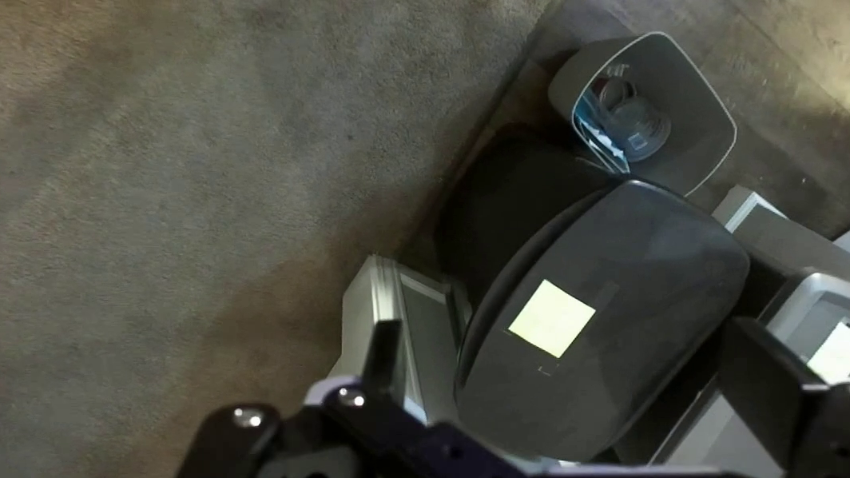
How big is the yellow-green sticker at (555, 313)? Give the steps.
Real size ≈ 7.5 cm
Opposite edges: (533, 345), (569, 295)
Apparent size = √((569 − 533)² + (345 − 295)²) = 62 px
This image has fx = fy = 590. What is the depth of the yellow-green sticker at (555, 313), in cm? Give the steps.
Distance from the camera = focal length × real size / apparent size = 590 × 7.5 / 62 = 71.4 cm
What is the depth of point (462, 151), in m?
1.18
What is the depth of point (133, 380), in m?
1.29
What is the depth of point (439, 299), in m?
1.21
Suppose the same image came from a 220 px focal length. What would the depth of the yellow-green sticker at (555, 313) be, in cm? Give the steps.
Distance from the camera = focal length × real size / apparent size = 220 × 7.5 / 62 = 26.6 cm
